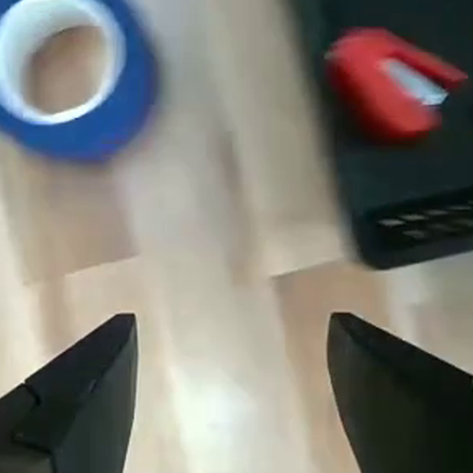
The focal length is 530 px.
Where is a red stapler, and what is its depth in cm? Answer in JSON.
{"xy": [393, 79], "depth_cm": 15.9}
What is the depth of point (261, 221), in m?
0.187
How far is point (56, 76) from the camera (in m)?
0.195
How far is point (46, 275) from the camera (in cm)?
19.4
